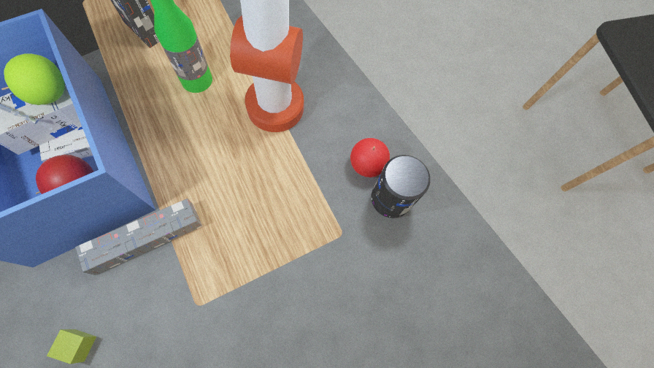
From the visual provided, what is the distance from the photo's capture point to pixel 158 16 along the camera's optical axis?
0.56 metres

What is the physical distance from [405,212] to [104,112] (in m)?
0.53

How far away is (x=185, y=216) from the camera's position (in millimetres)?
595

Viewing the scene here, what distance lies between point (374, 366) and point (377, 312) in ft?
0.26

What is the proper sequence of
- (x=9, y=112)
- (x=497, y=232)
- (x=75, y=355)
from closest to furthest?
(x=75, y=355)
(x=9, y=112)
(x=497, y=232)

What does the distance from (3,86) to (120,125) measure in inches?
7.22

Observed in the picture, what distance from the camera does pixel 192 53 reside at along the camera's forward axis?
0.63 meters

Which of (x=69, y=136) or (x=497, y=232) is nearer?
(x=69, y=136)

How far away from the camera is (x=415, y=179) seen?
56.0cm

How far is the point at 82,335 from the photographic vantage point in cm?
53.4

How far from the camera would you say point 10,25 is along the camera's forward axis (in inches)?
21.62

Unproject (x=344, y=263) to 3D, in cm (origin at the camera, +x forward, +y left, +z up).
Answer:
(61.9, -2.9, -13.3)

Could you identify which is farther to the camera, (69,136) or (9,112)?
(69,136)

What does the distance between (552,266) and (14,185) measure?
1.57 m

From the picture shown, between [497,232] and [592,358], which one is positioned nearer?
[592,358]

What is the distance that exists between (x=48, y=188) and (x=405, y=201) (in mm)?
537

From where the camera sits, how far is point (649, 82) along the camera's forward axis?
1.11 m

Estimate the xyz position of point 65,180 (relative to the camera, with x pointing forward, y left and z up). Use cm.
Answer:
(56.2, 39.6, 0.5)

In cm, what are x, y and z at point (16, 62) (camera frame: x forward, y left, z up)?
(52.6, 44.0, 17.2)

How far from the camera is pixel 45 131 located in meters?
0.61

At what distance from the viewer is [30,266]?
0.58 metres

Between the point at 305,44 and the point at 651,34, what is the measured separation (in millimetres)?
1158

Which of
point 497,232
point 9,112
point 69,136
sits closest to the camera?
point 9,112
